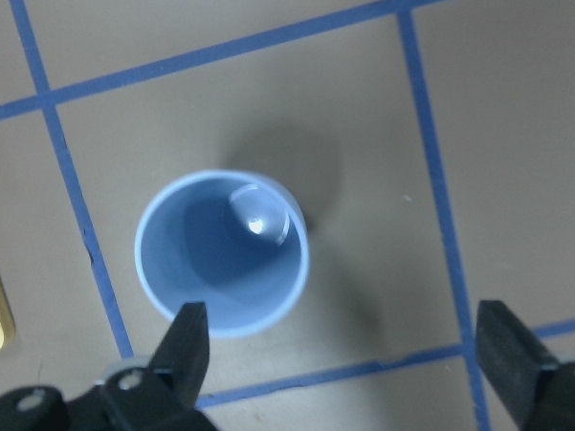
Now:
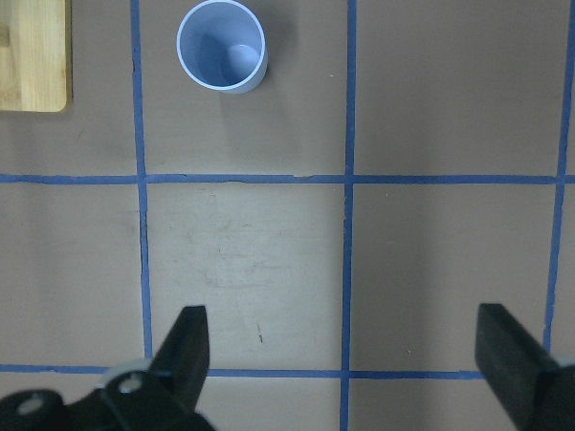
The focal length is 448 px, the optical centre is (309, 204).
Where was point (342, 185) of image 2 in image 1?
[459, 359]
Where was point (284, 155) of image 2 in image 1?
[356, 334]
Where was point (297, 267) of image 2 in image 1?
out of view
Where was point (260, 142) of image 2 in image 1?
[314, 324]
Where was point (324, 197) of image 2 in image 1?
[433, 383]
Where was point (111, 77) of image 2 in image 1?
[62, 280]
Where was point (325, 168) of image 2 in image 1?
[427, 337]
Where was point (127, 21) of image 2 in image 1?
[63, 190]
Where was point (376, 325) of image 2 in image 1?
out of view
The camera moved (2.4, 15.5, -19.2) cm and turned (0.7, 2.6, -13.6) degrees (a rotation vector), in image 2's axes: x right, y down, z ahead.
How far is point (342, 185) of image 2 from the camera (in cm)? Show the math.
Match in image 1: (459, 359)
Lens distortion: small
With the camera's turn undone = (459, 359) rotated by (-0.7, -2.6, 13.6) degrees = (397, 392)
Disparity in y = 392 - 185 = 207 px
Pixels from centre = 392 - 204 = 188 px
Depth = (focal length × move down - pixels from centre × move ahead) / disparity = (448 × 15.5 - 188 × (-19.2)) / 207 = (6944 - (-3609.6)) / 207 = 10553.6 / 207 = 51.0 cm
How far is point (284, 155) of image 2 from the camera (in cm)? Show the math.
Match in image 1: (356, 334)
Lens distortion: small
With the camera's turn undone = (356, 334) rotated by (-0.7, -2.6, 13.6) degrees = (303, 345)
Disparity in y = 345 - 155 = 190 px
Pixels from centre = 345 - 204 = 141 px
Depth = (focal length × move down - pixels from centre × move ahead) / disparity = (448 × 15.5 - 141 × (-19.2)) / 190 = (6944 - (-2707.2)) / 190 = 9651.2 / 190 = 50.8 cm
